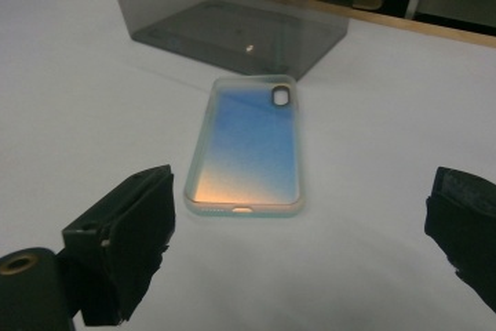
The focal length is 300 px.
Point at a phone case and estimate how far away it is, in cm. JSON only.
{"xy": [244, 173], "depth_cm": 20.6}
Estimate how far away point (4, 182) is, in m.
0.197
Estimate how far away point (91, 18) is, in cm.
40.3
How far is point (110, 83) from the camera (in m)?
0.286
